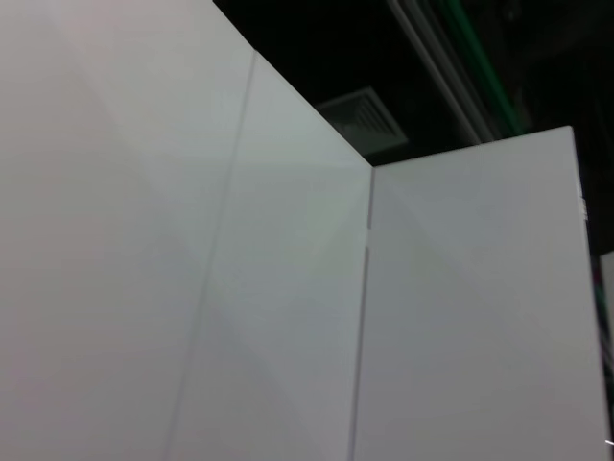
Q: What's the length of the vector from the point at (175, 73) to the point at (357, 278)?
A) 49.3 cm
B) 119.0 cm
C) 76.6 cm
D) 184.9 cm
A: A)
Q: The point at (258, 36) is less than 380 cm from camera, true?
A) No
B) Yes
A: B)
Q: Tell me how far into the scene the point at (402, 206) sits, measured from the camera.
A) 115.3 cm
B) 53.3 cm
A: A)
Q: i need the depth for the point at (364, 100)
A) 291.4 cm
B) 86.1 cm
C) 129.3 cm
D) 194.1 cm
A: A)
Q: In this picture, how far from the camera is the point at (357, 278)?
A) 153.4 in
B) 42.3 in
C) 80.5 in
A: B)
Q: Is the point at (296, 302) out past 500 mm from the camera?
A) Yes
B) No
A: A)
